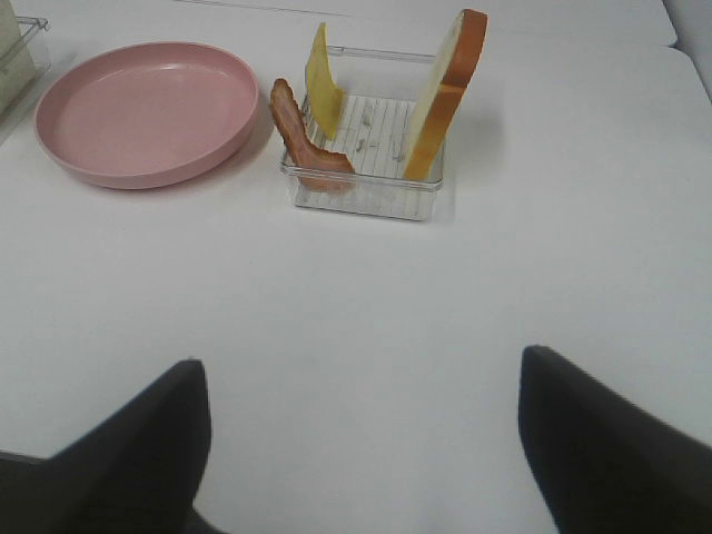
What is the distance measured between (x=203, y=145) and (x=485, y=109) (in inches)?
11.32

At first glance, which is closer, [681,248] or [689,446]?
[689,446]

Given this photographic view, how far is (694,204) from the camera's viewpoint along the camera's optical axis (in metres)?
0.495

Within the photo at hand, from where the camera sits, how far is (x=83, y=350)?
1.290 ft

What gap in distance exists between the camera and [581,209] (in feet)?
1.604

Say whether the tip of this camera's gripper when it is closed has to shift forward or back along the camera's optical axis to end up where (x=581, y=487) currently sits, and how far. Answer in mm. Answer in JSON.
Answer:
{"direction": "back", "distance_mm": 26}

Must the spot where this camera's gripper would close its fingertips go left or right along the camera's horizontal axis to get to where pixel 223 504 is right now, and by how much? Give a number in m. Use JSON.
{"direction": "left", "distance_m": 0.078}

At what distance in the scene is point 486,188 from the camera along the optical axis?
1.655 feet

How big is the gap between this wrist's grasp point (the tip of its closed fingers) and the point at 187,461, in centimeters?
3.6

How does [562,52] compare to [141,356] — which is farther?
[562,52]

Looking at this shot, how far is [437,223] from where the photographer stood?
1.561 feet

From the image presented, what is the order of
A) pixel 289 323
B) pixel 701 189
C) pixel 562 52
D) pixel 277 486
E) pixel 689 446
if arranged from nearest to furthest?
pixel 689 446 → pixel 277 486 → pixel 289 323 → pixel 701 189 → pixel 562 52

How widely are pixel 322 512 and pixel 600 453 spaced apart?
0.277m

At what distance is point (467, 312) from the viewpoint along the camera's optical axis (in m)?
0.418

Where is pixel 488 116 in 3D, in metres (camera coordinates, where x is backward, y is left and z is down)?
(-0.572, -0.136, -0.134)

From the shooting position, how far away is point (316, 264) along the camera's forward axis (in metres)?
0.445

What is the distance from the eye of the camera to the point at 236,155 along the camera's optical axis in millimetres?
528

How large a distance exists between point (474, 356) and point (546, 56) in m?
0.412

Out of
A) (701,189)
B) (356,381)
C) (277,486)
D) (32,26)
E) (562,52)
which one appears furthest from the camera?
(562,52)

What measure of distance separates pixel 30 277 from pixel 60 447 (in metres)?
0.147

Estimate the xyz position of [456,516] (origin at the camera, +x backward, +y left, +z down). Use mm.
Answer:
(-327, -59, 157)

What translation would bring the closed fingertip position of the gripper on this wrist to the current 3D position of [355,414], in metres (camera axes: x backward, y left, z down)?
(-0.245, 0.001, 0.079)

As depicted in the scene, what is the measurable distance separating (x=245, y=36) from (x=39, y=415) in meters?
0.473

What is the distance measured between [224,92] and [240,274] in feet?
0.762

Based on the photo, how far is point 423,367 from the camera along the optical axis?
15.26 inches

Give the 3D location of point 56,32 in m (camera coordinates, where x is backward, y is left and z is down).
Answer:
(-0.661, 0.353, -0.252)

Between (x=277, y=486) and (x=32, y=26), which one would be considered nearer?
(x=277, y=486)
